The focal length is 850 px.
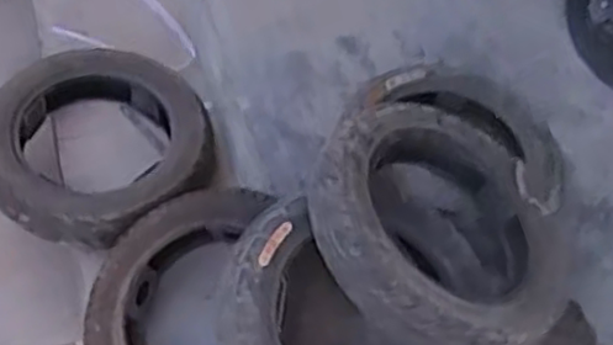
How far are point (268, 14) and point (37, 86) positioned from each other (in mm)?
431

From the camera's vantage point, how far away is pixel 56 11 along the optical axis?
5.532ft

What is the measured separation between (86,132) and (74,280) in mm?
252

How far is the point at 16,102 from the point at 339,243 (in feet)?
2.15

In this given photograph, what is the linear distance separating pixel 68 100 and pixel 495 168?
734mm

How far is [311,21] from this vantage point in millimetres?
1558

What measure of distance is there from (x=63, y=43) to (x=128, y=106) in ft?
0.57

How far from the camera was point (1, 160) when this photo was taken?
4.346 ft

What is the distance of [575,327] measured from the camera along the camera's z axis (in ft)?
3.86

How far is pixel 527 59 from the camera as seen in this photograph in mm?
1565

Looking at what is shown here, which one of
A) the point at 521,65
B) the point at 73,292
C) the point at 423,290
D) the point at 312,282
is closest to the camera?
the point at 423,290

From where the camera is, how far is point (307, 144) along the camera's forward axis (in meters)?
1.38

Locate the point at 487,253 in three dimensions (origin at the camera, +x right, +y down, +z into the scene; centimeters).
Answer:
(26.8, 11.9, 124.8)

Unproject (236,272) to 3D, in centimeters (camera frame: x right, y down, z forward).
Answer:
(-8.6, 12.3, 103.6)

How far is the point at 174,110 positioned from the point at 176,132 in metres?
0.04

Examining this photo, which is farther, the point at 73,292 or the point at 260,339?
the point at 73,292

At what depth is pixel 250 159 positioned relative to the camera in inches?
54.87

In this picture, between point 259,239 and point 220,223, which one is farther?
point 220,223

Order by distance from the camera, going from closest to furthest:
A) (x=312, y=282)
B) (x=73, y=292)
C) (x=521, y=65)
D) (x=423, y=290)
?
(x=423, y=290)
(x=312, y=282)
(x=73, y=292)
(x=521, y=65)

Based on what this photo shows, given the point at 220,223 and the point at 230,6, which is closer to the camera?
the point at 220,223

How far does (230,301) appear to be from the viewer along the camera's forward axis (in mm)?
1033

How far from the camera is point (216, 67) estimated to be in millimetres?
1542

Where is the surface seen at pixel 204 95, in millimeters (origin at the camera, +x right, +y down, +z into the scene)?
(-186, -140, 1544)
